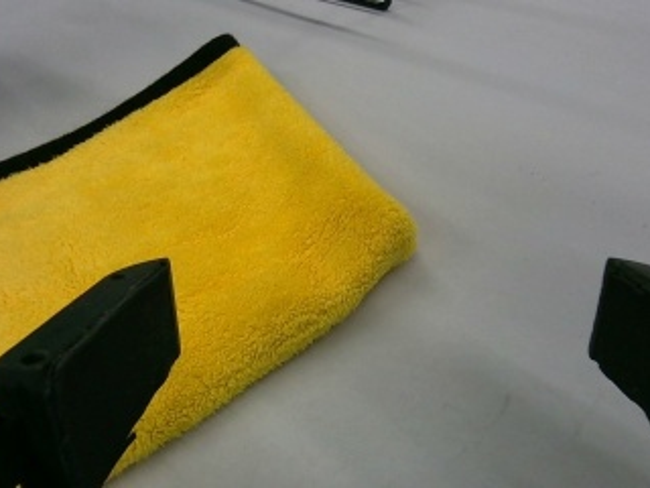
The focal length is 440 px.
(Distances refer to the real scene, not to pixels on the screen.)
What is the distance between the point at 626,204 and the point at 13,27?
40.1 centimetres

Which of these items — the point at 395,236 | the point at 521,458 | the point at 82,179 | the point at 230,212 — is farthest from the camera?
the point at 82,179

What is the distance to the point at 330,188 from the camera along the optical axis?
160 mm

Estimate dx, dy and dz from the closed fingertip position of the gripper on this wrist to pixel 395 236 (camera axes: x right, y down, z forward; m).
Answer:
(0.010, -0.009, 0.034)

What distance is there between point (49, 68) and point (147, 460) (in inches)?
10.22

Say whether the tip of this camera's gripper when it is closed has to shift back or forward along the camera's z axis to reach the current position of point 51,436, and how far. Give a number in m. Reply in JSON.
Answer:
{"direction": "back", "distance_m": 0.053}

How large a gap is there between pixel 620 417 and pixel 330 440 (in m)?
0.079

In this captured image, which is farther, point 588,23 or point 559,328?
point 588,23

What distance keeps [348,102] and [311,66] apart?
3.9 cm

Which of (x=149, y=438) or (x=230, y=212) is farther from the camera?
(x=230, y=212)

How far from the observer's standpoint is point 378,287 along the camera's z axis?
151 millimetres

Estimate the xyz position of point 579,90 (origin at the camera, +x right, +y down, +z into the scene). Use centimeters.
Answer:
(11.1, -6.7, 18.7)

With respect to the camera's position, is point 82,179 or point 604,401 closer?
point 604,401

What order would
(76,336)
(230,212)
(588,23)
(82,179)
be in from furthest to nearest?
1. (588,23)
2. (82,179)
3. (230,212)
4. (76,336)

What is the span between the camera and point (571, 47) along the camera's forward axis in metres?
0.204

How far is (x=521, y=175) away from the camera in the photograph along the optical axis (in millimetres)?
167

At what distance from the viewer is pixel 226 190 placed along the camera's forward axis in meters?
0.173

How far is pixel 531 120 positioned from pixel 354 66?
0.093m

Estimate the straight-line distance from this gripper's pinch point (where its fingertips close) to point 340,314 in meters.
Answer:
0.034

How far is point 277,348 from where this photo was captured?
0.452 ft

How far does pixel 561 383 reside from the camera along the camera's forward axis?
0.123 meters

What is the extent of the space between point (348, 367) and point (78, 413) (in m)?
0.087

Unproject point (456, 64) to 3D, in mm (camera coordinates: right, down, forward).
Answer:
(64, -88, 212)

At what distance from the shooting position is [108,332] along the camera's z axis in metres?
0.069

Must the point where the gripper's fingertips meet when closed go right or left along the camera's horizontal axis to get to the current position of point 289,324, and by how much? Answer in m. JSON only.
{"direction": "left", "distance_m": 0.024}

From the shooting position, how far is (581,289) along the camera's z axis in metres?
0.137

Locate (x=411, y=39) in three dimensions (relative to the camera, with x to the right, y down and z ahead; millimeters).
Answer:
(46, -108, 231)
